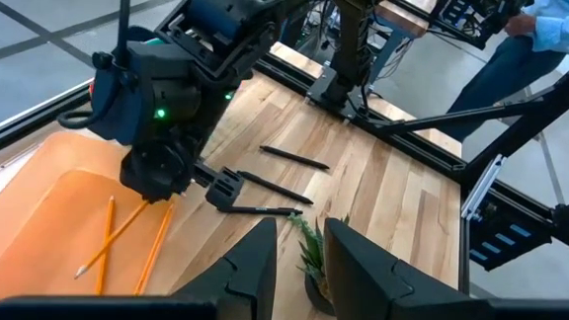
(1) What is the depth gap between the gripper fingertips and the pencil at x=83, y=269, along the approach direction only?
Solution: 23.0 centimetres
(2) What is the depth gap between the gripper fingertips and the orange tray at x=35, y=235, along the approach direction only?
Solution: 25.0 centimetres
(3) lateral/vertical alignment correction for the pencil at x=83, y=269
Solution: 24.6 centimetres to the left; 18.2 centimetres down
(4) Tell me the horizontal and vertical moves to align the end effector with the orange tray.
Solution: 31.2 centimetres to the left; 14.7 centimetres down
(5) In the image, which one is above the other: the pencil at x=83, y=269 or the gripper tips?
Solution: the gripper tips
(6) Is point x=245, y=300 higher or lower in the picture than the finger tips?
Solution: lower
